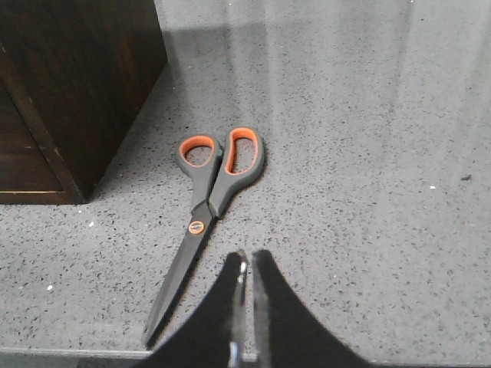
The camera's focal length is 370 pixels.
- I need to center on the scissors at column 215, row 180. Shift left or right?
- Left, judging by the image.
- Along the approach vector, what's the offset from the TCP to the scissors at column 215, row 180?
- 7.1 in ahead.
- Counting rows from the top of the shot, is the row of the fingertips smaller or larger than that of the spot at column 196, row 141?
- The row number is larger for the fingertips.
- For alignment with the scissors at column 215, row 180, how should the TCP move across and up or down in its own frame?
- It's 0.9 in left and 1.5 in down in the gripper's frame.
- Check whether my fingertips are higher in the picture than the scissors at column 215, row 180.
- No.
